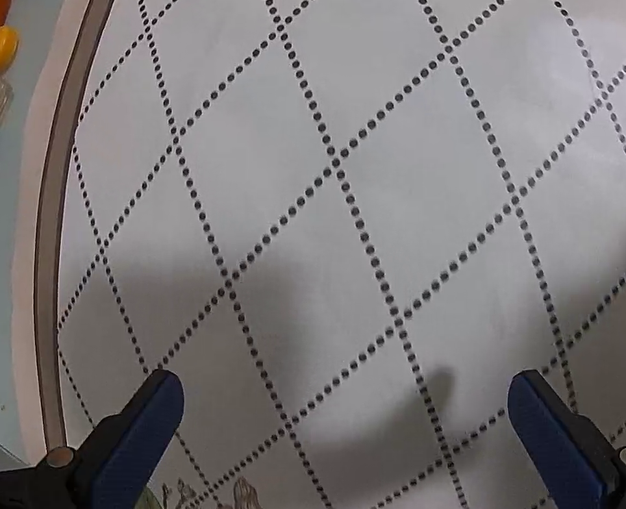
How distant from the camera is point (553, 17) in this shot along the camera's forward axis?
0.400 feet

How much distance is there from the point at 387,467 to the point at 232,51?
187 mm

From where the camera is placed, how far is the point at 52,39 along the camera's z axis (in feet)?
0.56

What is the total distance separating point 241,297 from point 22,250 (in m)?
0.14

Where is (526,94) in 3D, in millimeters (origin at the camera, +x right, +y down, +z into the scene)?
(81, -62, 128)

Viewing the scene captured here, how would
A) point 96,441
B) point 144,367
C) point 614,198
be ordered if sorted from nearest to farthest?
point 96,441 < point 614,198 < point 144,367

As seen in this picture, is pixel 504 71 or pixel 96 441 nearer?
pixel 96 441

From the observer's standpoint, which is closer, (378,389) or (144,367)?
(378,389)

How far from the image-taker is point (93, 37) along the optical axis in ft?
0.53

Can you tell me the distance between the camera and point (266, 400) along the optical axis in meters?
0.16

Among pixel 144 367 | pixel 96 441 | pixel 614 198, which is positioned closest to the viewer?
pixel 96 441

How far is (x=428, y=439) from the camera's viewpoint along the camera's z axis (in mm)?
146

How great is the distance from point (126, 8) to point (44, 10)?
0.09 metres

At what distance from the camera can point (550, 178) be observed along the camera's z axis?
0.13m

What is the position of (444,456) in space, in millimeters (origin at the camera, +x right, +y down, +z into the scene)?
(54, 85, 145)

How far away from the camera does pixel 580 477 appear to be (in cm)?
6.1

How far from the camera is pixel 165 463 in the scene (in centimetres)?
17.2

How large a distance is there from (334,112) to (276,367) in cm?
10.2

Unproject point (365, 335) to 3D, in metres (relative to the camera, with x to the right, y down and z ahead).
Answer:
(0.020, 0.031, 0.148)

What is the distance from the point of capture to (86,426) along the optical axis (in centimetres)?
18.2

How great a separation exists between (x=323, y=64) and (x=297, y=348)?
111 millimetres

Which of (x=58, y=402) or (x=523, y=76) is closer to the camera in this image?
(x=523, y=76)

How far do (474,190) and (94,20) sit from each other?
0.675 feet
